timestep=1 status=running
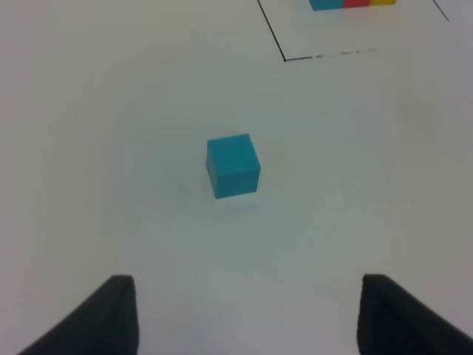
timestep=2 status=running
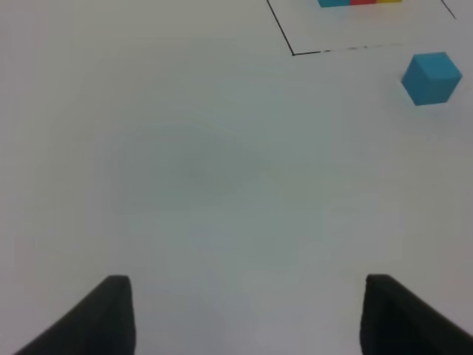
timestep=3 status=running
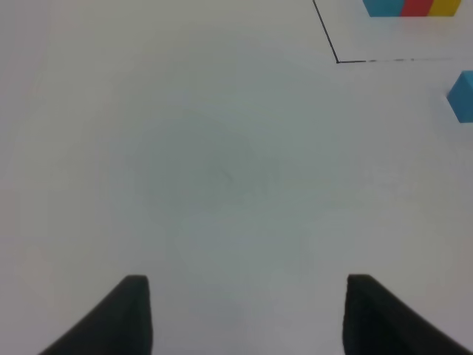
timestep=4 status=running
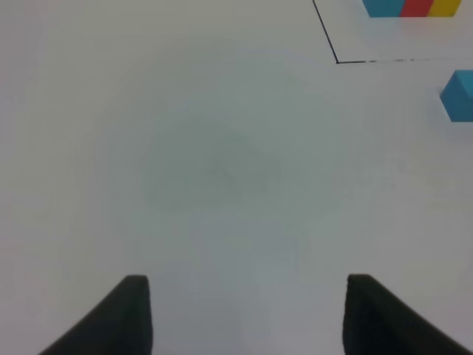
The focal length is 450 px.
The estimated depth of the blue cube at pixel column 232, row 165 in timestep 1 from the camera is 0.401 metres.
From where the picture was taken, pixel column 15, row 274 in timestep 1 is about 0.369 metres away.
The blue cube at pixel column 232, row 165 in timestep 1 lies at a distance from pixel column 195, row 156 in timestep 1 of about 0.065 metres.
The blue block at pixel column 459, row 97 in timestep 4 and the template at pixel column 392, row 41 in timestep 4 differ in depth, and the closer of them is the blue block.
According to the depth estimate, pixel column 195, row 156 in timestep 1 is 0.454 metres from the camera.
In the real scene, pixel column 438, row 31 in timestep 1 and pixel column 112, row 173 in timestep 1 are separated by 0.467 metres, point to point.
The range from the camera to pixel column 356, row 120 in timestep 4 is 0.494 metres.
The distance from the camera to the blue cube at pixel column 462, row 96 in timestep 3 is 0.497 metres.
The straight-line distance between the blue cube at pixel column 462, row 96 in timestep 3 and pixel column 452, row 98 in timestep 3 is 0.019 metres.
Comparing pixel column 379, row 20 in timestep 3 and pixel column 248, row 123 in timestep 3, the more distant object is pixel column 379, row 20 in timestep 3.
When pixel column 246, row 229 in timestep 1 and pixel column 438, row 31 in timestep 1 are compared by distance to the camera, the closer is pixel column 246, row 229 in timestep 1.
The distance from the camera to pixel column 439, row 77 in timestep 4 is 0.548 metres.
